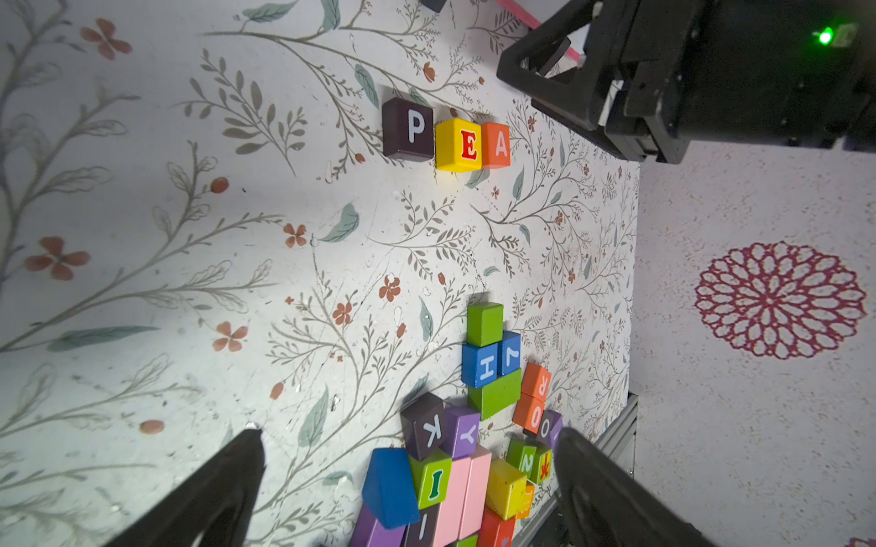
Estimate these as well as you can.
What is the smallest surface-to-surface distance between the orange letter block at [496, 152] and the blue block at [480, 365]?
13.1 centimeters
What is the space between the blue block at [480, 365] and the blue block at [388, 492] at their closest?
6.9 centimeters
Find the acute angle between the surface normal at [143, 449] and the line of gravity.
0°
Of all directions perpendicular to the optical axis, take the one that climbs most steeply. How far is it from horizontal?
43°
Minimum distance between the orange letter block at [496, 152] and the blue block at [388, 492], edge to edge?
19.9 centimeters
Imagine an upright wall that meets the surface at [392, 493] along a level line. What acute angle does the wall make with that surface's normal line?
43°
